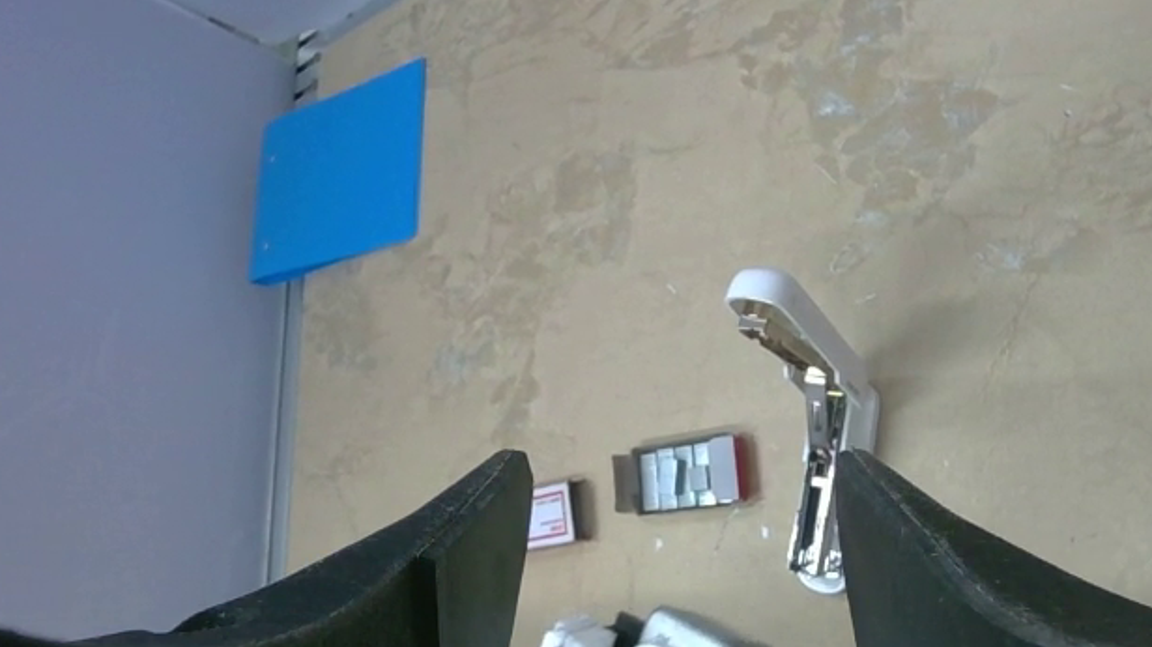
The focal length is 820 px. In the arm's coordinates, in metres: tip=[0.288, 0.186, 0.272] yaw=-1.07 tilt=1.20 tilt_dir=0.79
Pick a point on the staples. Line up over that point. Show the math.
Staples: at (689, 475)
Going straight down, the gripper lands at: (1043, 517)
Error right in the image ~ -0.182 m
Error up in the image ~ 0.029 m
Image right, in the arm's axes = (cos(yaw), sin(yaw)) = (cos(-1.07), sin(-1.07)) = (0.480, -0.877)
Image up, in the arm's axes = (-sin(yaw), cos(yaw)) = (0.877, 0.480)
Move = error right * image right + error up * image up = -0.182 * (0.480, -0.877) + 0.029 * (0.877, 0.480) = (-0.062, 0.174) m
Goal = tip + move = (0.288, 0.186) + (-0.062, 0.174) = (0.226, 0.360) m
Distance to move = sqrt((-0.062)**2 + 0.174**2) = 0.185 m
Lined up to begin with (within 0.02 m)? 0.185 >= 0.02, so no
